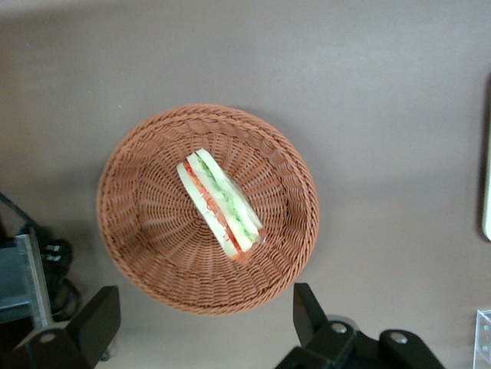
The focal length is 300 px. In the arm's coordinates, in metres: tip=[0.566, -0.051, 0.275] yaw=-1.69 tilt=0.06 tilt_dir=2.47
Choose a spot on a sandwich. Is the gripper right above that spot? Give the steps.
Sandwich: pixel (220, 201)
Going straight down, the gripper lands at: (241, 197)
Offset right in the picture ≈ -0.024 m
Offset up in the picture ≈ -0.003 m
Picture right, in the arm's axes = (cos(yaw), sin(yaw)) = (cos(-1.69), sin(-1.69)) = (-0.119, -0.993)
Picture up, in the arm's axes = (-sin(yaw), cos(yaw)) = (0.993, -0.119)
Move = offset right × picture right + offset up × picture up = -0.024 × (-0.119, -0.993) + (-0.003) × (0.993, -0.119) = (0.000, 0.024) m
Target = tip + move = (0.566, -0.051) + (0.000, 0.024) = (0.566, -0.027) m
Length of the move = √(0.000² + 0.024²) = 0.024 m
Lined up (within 0.02 m)? 0.024 ≥ 0.02, so no
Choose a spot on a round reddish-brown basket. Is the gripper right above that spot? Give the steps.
Round reddish-brown basket: pixel (159, 240)
Going straight down, the gripper lands at: (241, 197)
Offset right in the picture ≈ -0.129 m
Offset up in the picture ≈ -0.085 m
Picture right, in the arm's axes = (cos(yaw), sin(yaw)) = (cos(-1.69), sin(-1.69)) = (-0.119, -0.993)
Picture up, in the arm's axes = (-sin(yaw), cos(yaw)) = (0.993, -0.119)
Move = offset right × picture right + offset up × picture up = -0.129 × (-0.119, -0.993) + (-0.085) × (0.993, -0.119) = (-0.069, 0.138) m
Target = tip + move = (0.566, -0.051) + (-0.069, 0.138) = (0.497, 0.087) m
Length of the move = √((-0.069)² + 0.138²) = 0.154 m
Lined up (within 0.02 m)? 0.154 ≥ 0.02, so no
